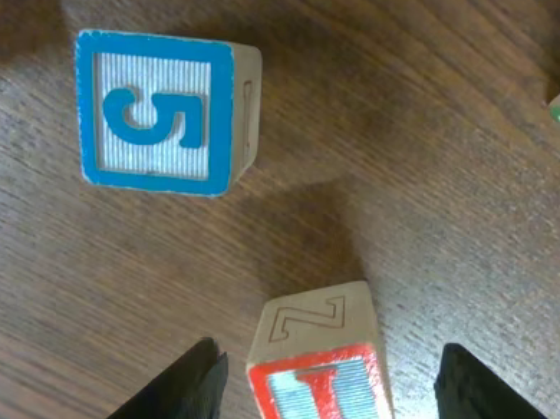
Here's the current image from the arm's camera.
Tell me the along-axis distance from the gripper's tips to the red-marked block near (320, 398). 5 mm
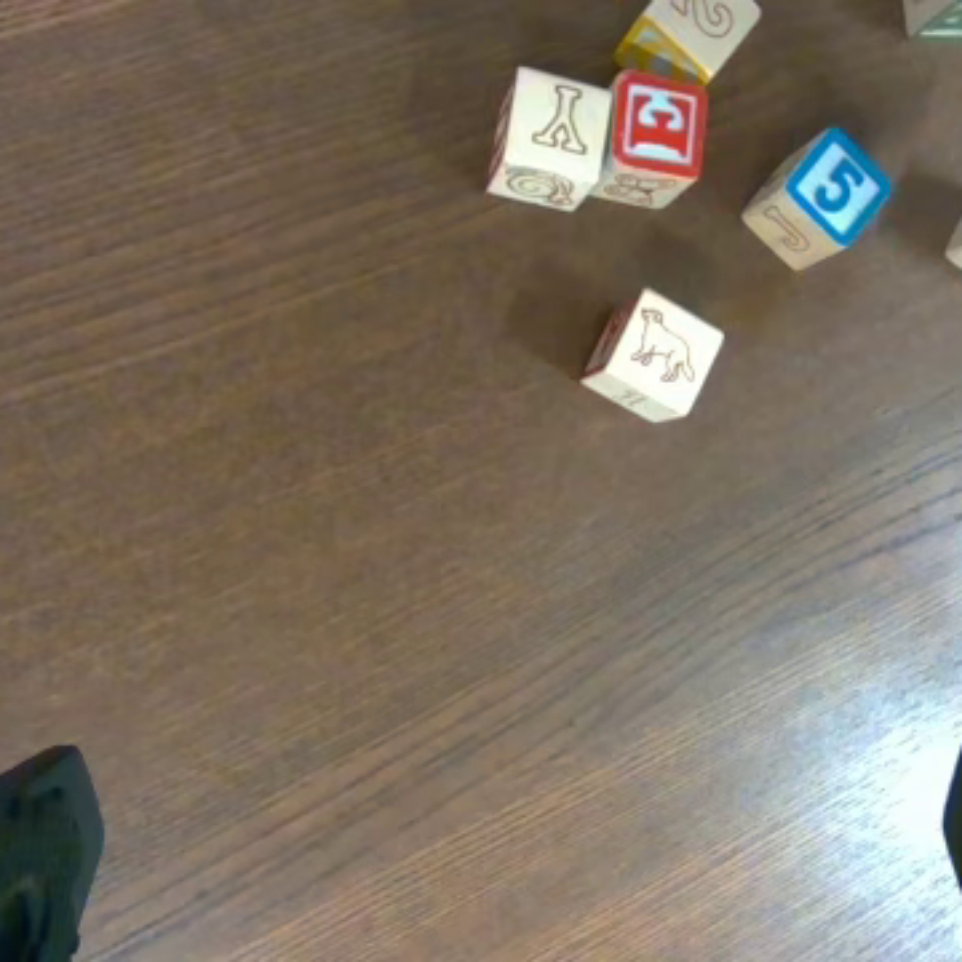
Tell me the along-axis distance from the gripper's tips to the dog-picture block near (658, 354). 188 mm
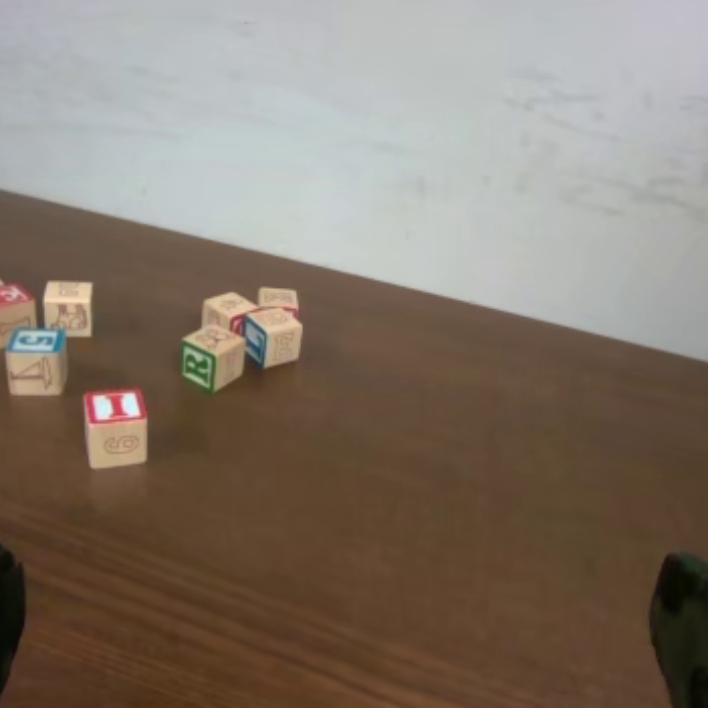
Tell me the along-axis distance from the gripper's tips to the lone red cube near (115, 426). 220 mm
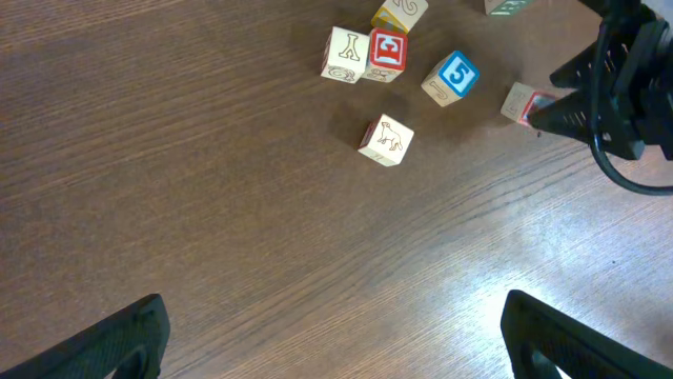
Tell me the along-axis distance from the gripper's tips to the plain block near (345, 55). 210 mm
